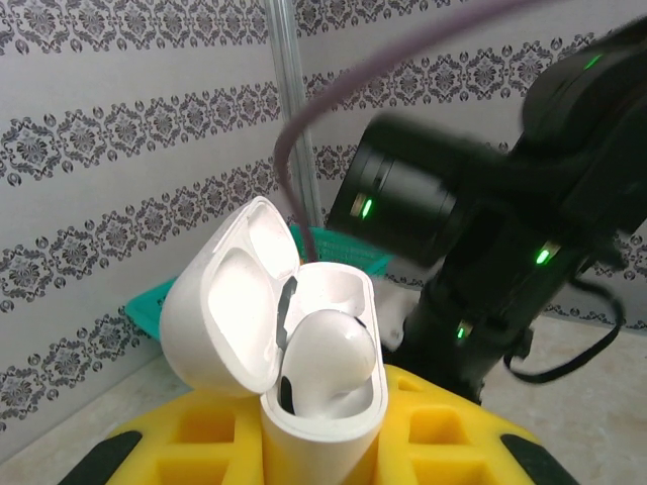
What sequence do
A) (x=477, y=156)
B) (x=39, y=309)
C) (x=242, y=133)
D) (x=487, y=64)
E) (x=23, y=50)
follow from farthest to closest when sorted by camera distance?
(x=242, y=133) → (x=487, y=64) → (x=39, y=309) → (x=23, y=50) → (x=477, y=156)

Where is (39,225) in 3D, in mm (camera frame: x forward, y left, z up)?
(476, 335, 24)

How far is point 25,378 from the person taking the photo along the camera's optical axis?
1.578ft

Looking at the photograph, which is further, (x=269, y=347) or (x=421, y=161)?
(x=421, y=161)

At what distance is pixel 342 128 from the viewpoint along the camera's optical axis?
2.475 ft

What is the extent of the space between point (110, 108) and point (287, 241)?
533mm

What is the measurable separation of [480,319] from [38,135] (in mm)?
515

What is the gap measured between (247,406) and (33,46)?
553mm

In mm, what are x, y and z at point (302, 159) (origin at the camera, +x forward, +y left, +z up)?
(816, 29, 178)

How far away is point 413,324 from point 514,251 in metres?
0.08

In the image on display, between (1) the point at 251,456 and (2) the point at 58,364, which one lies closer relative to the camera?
(1) the point at 251,456

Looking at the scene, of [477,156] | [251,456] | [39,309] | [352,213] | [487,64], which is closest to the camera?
[251,456]

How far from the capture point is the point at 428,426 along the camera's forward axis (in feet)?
0.23

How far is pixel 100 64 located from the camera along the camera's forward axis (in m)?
0.51

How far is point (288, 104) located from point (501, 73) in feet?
1.26

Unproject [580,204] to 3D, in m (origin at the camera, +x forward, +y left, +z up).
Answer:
(0.153, -0.103, 0.016)

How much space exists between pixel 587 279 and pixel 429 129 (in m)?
0.56

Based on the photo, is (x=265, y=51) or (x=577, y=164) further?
(x=265, y=51)

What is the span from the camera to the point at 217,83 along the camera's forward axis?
2.148 feet

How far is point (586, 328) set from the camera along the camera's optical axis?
0.54 meters

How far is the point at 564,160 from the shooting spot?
156 millimetres

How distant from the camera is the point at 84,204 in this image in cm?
51.4

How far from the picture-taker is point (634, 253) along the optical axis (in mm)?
555
